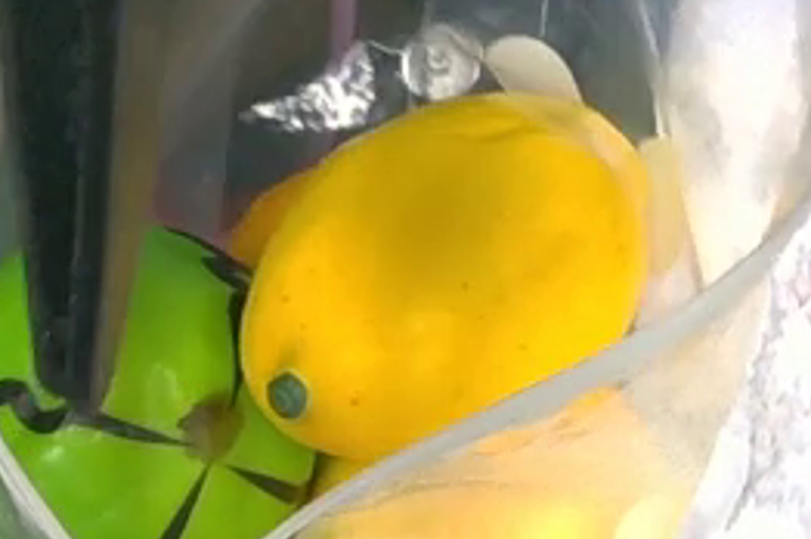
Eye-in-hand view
**Question:** What's the end-to-end length of the food at (456, 258)?
**Answer:** Approximately 73 mm

